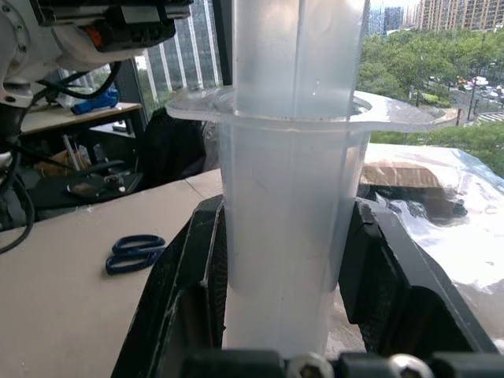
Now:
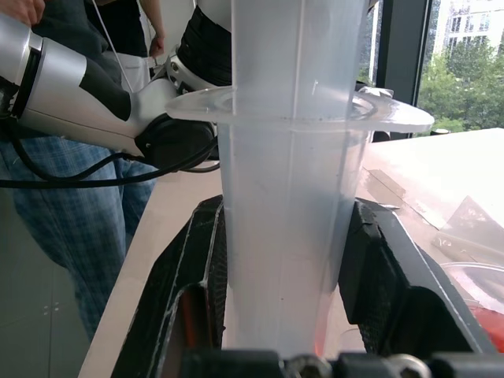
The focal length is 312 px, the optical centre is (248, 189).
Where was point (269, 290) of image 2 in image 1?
moved
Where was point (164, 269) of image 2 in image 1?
on the gripper
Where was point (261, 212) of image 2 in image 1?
moved
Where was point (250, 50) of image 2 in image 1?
moved
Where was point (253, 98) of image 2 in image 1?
moved
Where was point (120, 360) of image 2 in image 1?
on the gripper
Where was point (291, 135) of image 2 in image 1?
moved
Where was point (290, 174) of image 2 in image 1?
moved
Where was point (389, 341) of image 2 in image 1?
on the gripper
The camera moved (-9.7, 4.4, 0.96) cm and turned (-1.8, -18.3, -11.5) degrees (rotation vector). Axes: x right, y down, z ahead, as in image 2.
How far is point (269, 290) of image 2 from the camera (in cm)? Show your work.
In image 1: it moved, so can't triangulate
Estimated depth ≈ 8.5 cm
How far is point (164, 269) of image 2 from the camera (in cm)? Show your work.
In image 1: it moves with the camera, so can't triangulate
Estimated depth ≈ 6.5 cm
